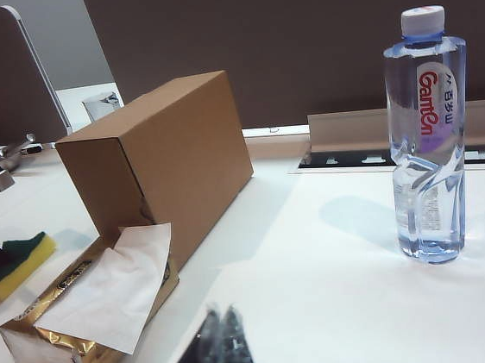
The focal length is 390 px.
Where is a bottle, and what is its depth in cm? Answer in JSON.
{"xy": [428, 138], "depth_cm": 32.6}
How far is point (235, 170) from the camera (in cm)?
57.7
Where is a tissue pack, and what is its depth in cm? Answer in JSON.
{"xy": [85, 303], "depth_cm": 35.2}
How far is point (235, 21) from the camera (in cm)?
66.8
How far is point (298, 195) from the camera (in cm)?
55.7
